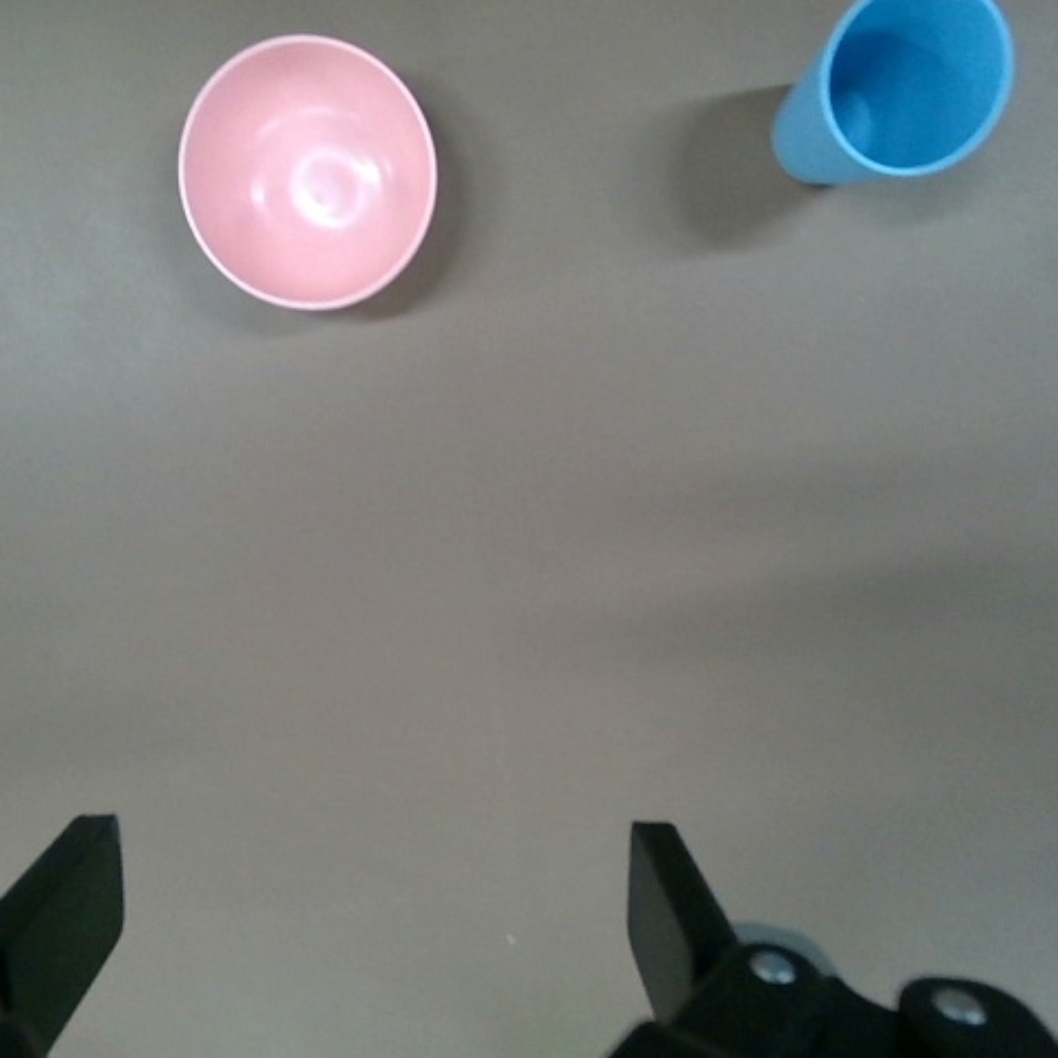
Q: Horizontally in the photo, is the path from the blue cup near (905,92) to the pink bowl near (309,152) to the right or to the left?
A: left
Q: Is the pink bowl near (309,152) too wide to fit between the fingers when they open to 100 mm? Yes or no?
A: yes
